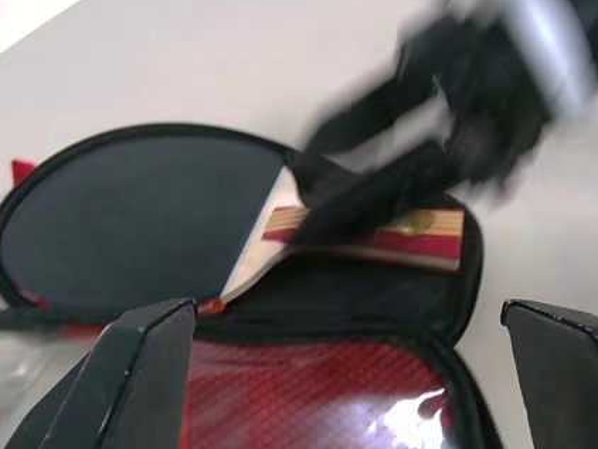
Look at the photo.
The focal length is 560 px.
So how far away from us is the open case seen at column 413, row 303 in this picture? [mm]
251

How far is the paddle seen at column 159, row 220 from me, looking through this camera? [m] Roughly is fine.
0.32

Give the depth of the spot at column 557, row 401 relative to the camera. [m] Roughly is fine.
0.08

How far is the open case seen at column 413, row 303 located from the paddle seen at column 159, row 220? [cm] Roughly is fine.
15

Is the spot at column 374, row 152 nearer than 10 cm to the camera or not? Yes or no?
no

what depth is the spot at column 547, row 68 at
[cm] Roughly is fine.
17

